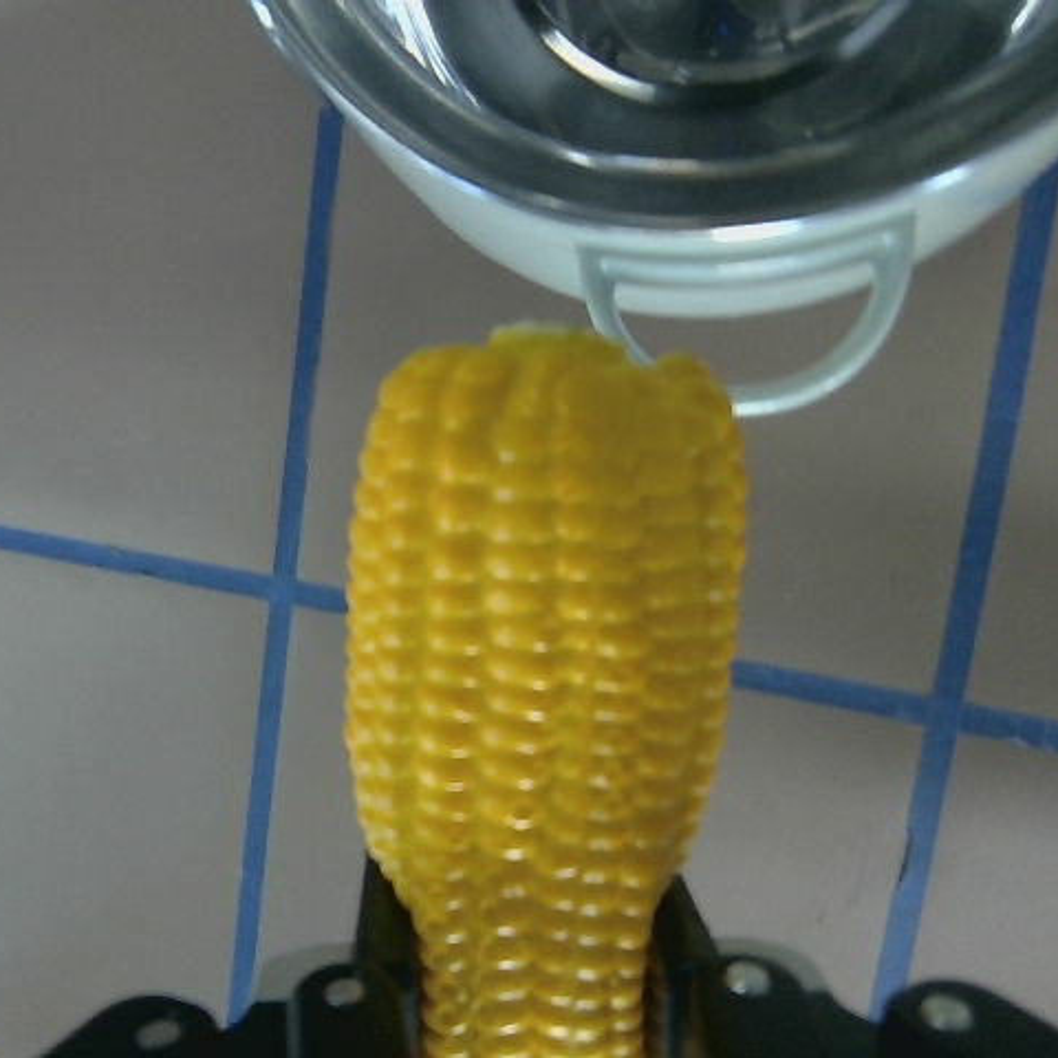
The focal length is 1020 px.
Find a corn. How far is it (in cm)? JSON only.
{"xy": [547, 534], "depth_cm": 11.2}
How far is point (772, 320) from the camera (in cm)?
33.9
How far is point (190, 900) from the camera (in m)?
0.418
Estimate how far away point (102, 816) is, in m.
0.425
